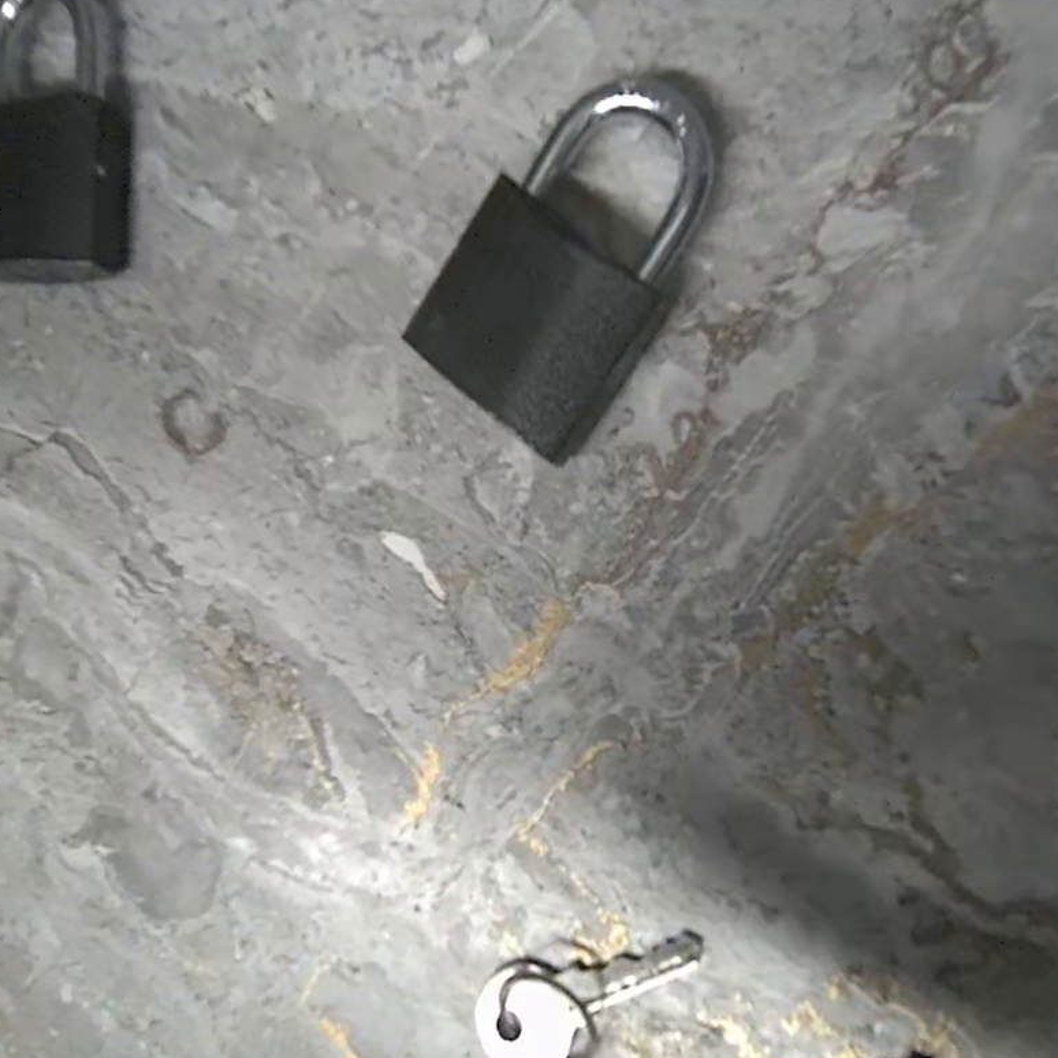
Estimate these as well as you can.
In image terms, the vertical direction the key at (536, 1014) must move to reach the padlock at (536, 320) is up.
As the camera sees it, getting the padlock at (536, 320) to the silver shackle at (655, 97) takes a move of 1.7 cm to the right, 3.0 cm up and 0.2 cm back.
